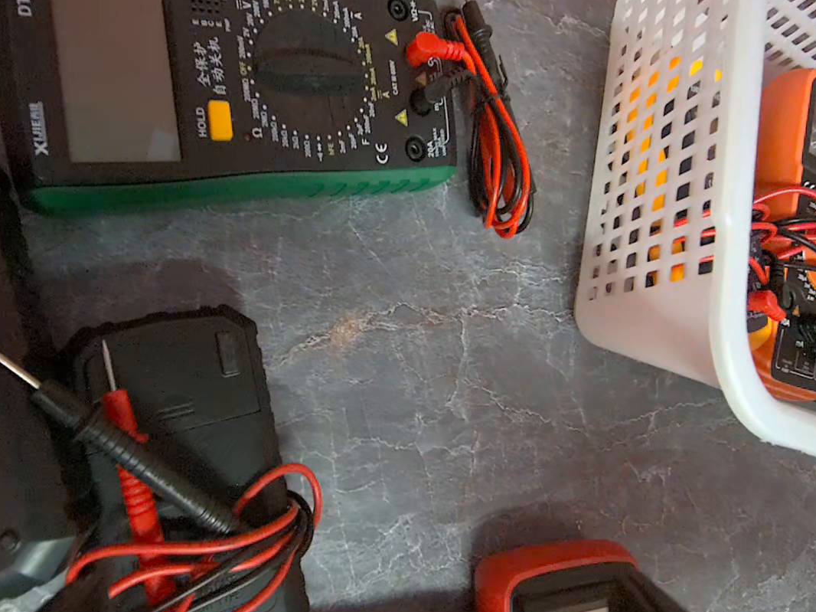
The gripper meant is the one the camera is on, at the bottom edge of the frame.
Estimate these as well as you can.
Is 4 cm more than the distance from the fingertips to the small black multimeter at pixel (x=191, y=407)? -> No
